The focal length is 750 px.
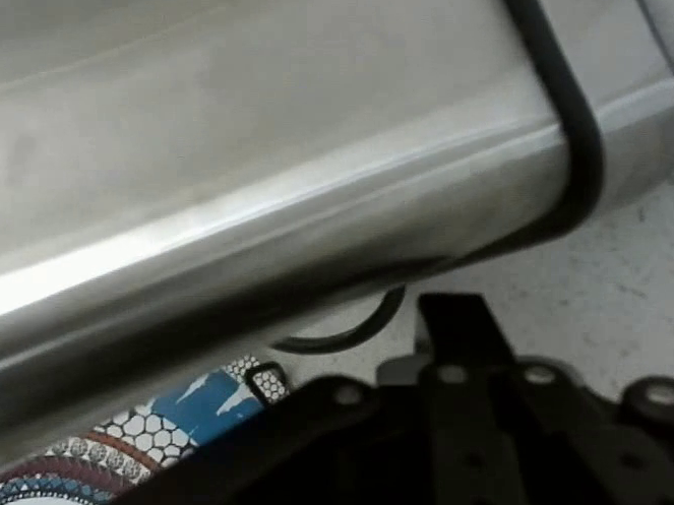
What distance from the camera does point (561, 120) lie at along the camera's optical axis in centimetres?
14.7

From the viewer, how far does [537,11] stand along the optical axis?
146mm

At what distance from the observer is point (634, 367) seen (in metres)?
0.210

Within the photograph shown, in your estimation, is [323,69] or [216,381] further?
[216,381]

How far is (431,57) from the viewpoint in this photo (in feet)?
0.461

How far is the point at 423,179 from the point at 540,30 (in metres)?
0.040

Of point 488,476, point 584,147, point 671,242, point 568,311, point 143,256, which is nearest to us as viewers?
point 488,476

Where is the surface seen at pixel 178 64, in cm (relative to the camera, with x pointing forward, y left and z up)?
(12.6, 2.7, 3.2)

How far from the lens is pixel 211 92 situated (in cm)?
12.6

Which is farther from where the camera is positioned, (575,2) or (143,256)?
(575,2)

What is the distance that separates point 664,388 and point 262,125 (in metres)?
0.079

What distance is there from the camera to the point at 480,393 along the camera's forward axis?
4.80 inches

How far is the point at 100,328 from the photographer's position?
0.113m

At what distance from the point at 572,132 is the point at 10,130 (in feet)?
0.334

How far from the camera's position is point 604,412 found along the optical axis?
0.408 ft

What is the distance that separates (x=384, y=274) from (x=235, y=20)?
0.177ft

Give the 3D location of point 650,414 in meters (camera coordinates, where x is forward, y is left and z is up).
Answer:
(0.117, -0.048, -0.025)

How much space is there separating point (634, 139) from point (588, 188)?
0.013 m

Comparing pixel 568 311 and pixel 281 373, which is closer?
pixel 568 311

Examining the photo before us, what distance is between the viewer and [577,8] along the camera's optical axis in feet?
0.486

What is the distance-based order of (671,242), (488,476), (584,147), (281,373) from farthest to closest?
(281,373) → (671,242) → (584,147) → (488,476)

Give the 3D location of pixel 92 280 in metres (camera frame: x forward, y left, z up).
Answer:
(0.112, 0.037, -0.004)

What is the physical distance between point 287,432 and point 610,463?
0.144 feet
